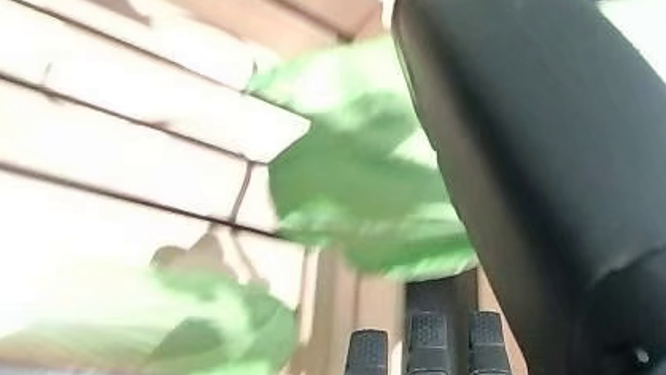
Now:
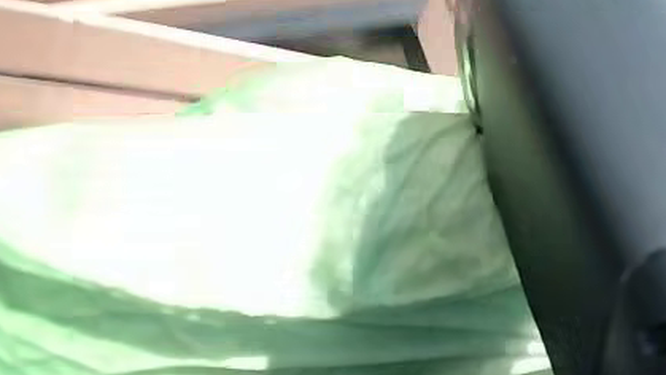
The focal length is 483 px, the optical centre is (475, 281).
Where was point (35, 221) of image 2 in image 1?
out of view
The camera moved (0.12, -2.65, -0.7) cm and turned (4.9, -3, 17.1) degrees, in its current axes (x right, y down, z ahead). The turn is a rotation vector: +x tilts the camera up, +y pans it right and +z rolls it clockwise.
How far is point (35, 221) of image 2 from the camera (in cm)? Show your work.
Match in image 1: out of view, so can't triangulate
Depth by eye ~ 9.3 cm
